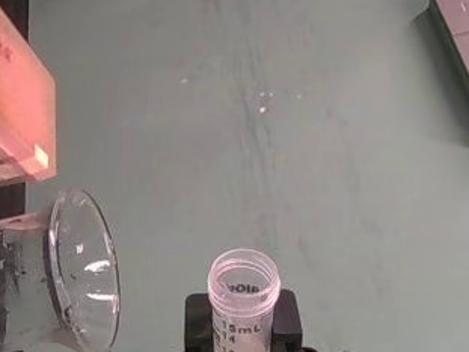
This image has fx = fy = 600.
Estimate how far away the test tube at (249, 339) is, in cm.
15.0
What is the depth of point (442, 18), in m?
0.859
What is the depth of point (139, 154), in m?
0.879
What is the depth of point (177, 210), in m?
0.828
